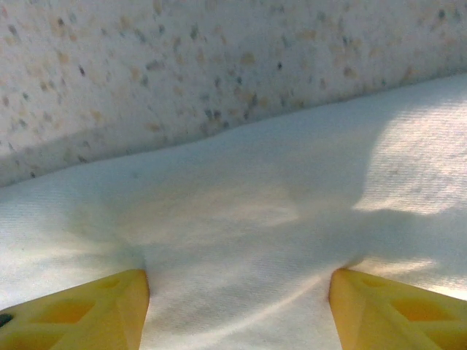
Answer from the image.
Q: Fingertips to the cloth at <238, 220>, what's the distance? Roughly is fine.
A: roughly 0.02 meters
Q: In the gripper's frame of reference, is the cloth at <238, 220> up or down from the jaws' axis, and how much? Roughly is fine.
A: 0.02 meters up
